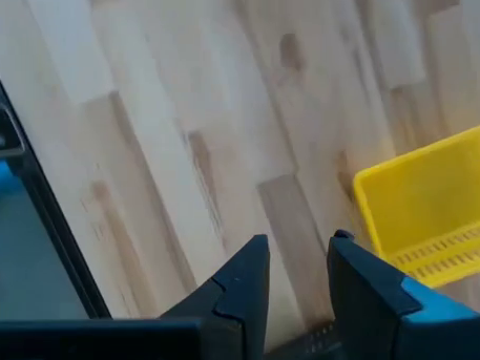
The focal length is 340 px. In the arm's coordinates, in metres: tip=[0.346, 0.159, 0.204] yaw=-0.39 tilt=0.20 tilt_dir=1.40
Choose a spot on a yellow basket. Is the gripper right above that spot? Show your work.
Yellow basket: at (461, 203)
Going straight down, the gripper lands at: (289, 172)
Gap right in the picture: about 0.166 m
Gap up in the picture: about -0.029 m
Picture right, in the arm's axes = (cos(yaw), sin(yaw)) = (cos(-0.39), sin(-0.39)) = (0.925, -0.380)
Picture up, in the arm's axes = (-sin(yaw), cos(yaw)) = (0.380, 0.925)
Move = gap right * picture right + gap up * picture up = 0.166 * (0.925, -0.380) + (-0.029) * (0.380, 0.925) = (0.143, -0.090) m
Target = tip + move = (0.346, 0.159) + (0.143, -0.090) = (0.489, 0.069) m
Length of the move = sqrt(0.143^2 + (-0.090)^2) = 0.169 m
Lined up (within 0.02 m)? 0.169 >= 0.02, so no
